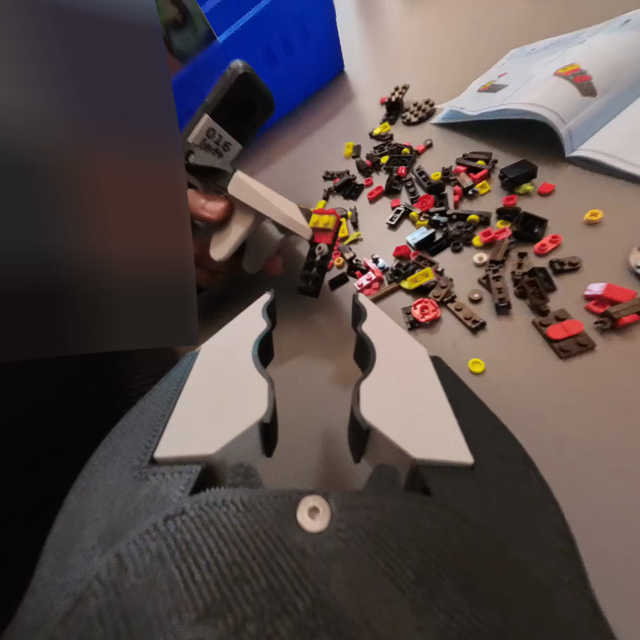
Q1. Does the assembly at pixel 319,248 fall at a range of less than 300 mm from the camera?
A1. Yes

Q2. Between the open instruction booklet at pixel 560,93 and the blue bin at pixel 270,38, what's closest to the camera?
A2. The open instruction booklet

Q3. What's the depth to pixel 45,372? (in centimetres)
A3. 16.9 cm

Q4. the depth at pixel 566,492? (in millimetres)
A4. 126 mm

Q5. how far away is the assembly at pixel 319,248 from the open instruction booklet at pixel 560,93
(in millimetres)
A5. 195 mm

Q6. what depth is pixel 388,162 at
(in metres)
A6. 0.260 m

